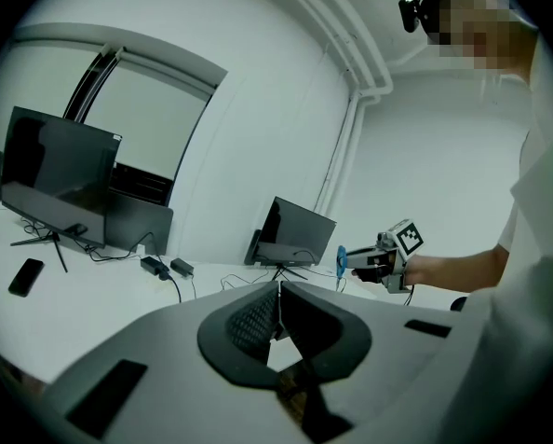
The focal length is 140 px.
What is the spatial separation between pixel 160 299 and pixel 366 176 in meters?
1.711

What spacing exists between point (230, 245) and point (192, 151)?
1.905 feet

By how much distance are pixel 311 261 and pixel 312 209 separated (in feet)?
1.527

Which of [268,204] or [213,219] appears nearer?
[213,219]

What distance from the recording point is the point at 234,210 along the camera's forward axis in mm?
820

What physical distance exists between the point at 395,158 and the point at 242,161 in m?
1.395

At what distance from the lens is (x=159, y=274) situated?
16.53 inches

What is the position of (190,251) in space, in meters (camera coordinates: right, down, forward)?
(-0.488, 0.170, 0.726)

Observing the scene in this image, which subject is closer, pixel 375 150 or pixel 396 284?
pixel 396 284

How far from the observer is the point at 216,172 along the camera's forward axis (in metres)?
0.694

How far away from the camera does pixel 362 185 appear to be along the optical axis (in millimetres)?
1245

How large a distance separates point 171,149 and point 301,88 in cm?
101.1

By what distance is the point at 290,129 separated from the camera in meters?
0.877

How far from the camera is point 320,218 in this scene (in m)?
0.909

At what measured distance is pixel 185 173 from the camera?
590 millimetres

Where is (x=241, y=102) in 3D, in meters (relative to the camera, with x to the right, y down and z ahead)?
(-0.202, -0.677, 0.634)

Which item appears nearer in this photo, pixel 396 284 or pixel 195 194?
pixel 396 284

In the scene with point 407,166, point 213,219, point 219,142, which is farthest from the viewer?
point 407,166

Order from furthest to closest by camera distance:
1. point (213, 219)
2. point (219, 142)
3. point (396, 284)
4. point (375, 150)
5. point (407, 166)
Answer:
point (375, 150) > point (407, 166) > point (213, 219) > point (219, 142) > point (396, 284)

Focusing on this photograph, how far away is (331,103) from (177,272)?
1.709m

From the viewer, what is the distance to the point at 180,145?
25.97 inches

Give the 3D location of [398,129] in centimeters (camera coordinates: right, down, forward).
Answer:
(127.0, -94.9, 99.8)

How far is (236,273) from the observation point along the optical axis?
2.429 feet
